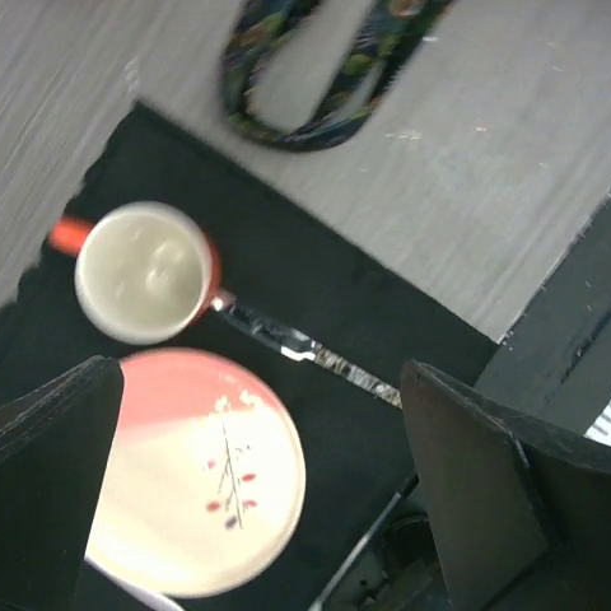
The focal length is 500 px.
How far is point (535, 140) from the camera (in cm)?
39.9
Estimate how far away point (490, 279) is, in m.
0.408
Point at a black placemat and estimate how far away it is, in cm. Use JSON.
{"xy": [290, 267], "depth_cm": 40.5}
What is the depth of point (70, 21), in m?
0.401
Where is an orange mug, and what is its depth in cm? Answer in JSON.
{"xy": [147, 267], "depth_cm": 39.2}
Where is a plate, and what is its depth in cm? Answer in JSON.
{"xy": [200, 503], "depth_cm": 41.7}
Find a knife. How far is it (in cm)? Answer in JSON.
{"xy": [274, 334], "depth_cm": 40.9}
